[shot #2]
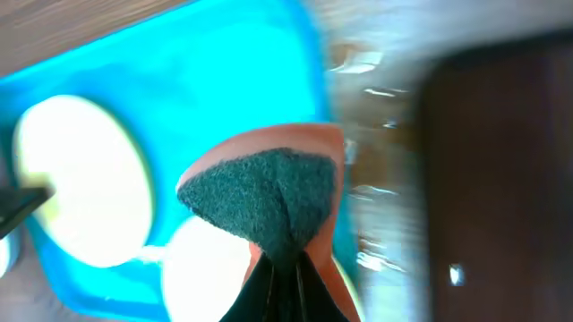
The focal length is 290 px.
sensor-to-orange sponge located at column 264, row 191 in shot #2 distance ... 10.8 cm
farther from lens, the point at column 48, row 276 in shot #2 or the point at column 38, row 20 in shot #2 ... the point at column 48, row 276 in shot #2
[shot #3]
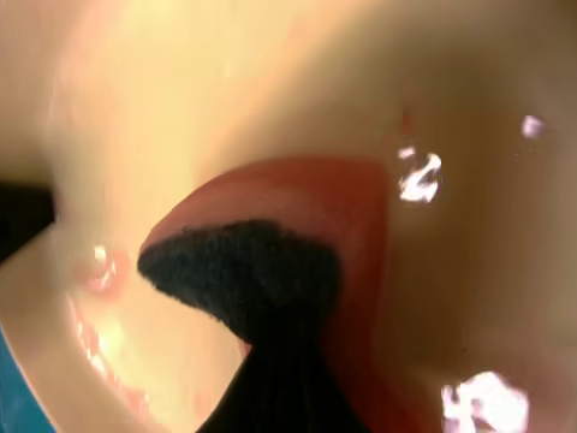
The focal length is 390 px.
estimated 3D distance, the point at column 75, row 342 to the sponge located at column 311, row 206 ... 11.7 cm
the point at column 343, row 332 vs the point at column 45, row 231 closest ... the point at column 343, row 332
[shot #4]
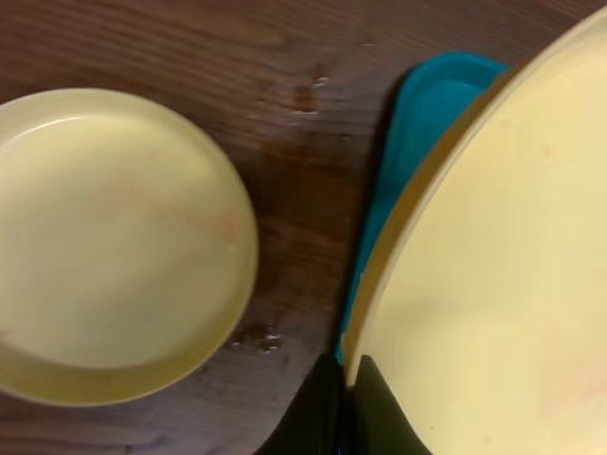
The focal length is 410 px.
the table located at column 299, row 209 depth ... 28.8 cm
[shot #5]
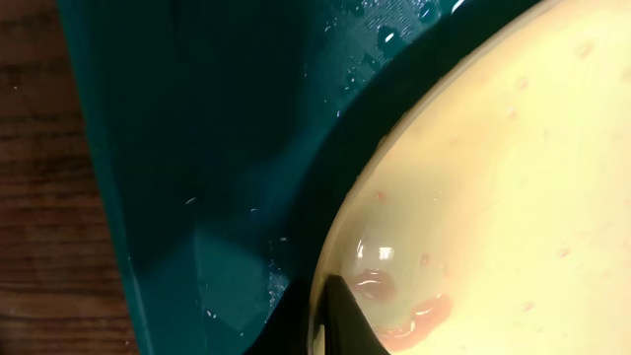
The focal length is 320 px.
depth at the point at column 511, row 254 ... 9.9 cm
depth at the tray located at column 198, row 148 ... 8.1 cm
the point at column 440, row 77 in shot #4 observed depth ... 28.5 cm
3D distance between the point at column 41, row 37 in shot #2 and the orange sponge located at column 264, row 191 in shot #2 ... 34.1 cm
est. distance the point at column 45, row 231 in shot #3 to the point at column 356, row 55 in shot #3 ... 12.3 cm
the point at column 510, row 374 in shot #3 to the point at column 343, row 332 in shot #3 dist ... 3.6 cm
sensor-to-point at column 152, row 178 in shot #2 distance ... 29.2 cm
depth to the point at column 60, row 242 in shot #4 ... 26.5 cm
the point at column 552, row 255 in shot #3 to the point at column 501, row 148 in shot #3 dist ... 2.3 cm
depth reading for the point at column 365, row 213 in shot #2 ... 22.6 cm
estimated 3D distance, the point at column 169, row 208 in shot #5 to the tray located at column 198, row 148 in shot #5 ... 1.8 cm
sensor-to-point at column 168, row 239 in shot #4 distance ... 27.1 cm
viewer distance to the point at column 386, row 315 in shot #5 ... 10.4 cm
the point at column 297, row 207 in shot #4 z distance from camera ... 28.8 cm
